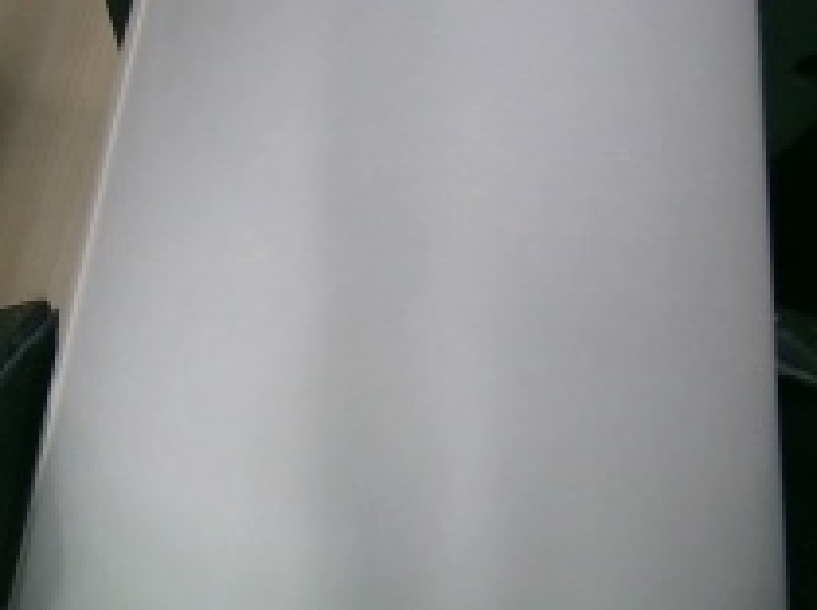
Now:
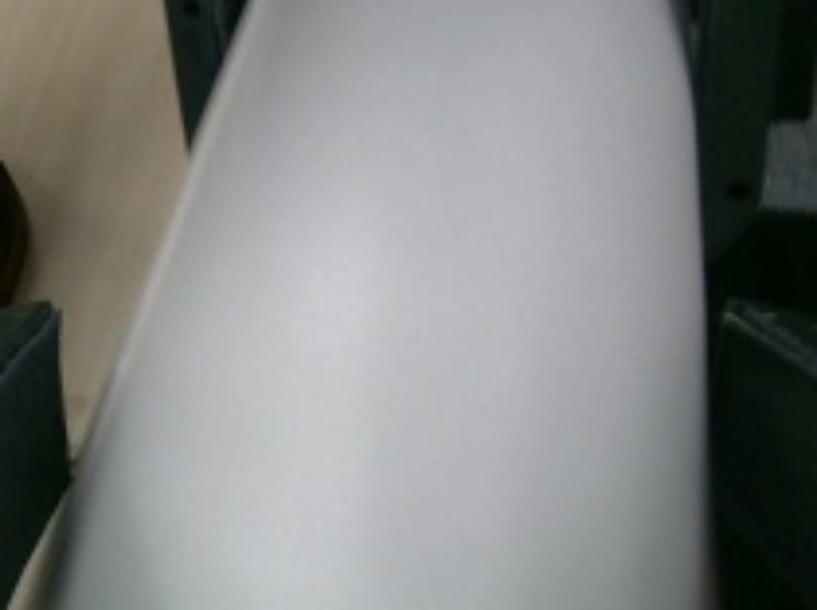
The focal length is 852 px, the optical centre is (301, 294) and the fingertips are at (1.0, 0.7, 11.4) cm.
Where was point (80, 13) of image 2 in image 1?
out of view
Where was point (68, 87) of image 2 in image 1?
out of view
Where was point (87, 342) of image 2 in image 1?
[45, 233]
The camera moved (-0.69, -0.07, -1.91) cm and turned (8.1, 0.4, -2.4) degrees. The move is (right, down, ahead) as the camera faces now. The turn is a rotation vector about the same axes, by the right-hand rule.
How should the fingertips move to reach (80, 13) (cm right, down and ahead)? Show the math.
Match in image 1: out of view, so can't triangulate
Depth: about 29.7 cm
Right of the camera = (x - centre x) * depth / focal length = (80 - 301) * 29.7 / 852 = -7.7 cm
Down from the camera = (y - centre y) * depth / focal length = (13 - 294) * 29.7 / 852 = -9.8 cm
Offset = (right, down, depth) - fingertips = (-7.7, -9.8, 29.7) - (1.0, 0.7, 11.4) = (-8.7, -10.5, 18.3) cm
Would the fingertips close on that exact spot? no
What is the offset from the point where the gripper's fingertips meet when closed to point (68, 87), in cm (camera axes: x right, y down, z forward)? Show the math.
Match in image 1: out of view, so can't triangulate
Depth: about 27.8 cm
Right of the camera = (x - centre x) * depth / focal length = (68 - 301) * 27.8 / 852 = -7.6 cm
Down from the camera = (y - centre y) * depth / focal length = (87 - 294) * 27.8 / 852 = -6.8 cm
Offset = (right, down, depth) - fingertips = (-7.6, -6.8, 27.8) - (1.0, 0.7, 11.4) = (-8.6, -7.5, 16.4) cm
Would the fingertips close on that exact spot? no
